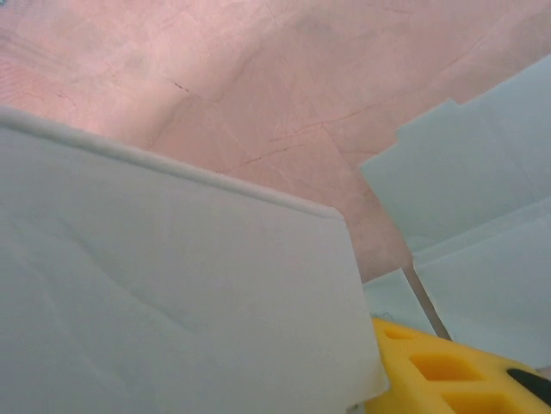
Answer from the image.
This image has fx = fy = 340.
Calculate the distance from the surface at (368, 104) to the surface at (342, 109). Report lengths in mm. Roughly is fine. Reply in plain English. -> Just about 12 mm.
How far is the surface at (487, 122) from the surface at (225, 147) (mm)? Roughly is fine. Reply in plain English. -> approx 129 mm
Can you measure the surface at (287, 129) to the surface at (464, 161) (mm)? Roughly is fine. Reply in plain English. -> It's about 84 mm.
